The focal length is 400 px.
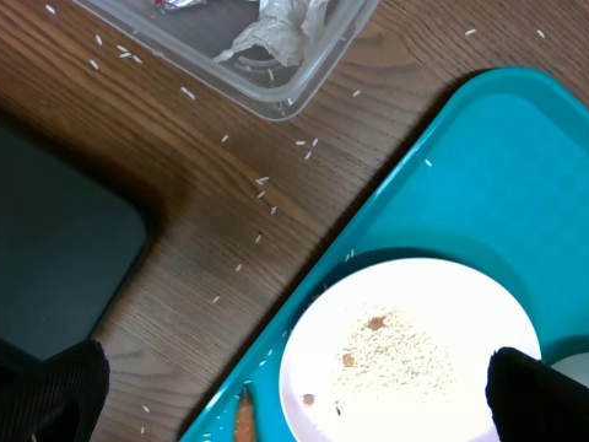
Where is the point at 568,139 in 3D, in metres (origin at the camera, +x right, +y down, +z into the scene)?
(0.187, -0.056, 0.267)

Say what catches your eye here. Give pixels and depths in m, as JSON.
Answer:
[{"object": "plate", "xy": [409, 356], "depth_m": 0.290}, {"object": "crumpled napkin", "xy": [279, 30], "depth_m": 0.218}]

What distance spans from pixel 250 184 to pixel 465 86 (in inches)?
6.01

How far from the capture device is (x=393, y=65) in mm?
261

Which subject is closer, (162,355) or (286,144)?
(286,144)

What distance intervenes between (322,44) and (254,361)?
22.5 centimetres

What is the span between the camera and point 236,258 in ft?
0.942

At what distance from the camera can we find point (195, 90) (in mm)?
264

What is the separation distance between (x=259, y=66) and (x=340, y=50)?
0.054 metres

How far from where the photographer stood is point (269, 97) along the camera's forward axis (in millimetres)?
263

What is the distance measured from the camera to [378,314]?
0.283 meters

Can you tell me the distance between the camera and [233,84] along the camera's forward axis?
26.2cm

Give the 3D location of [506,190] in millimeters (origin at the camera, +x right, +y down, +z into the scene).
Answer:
(147, -21, 274)

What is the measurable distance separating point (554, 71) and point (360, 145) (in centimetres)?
13.8

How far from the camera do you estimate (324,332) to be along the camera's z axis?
285mm

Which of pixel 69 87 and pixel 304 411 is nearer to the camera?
pixel 69 87

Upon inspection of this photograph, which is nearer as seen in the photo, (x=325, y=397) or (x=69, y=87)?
(x=69, y=87)

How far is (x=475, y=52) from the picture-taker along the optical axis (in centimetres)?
25.9
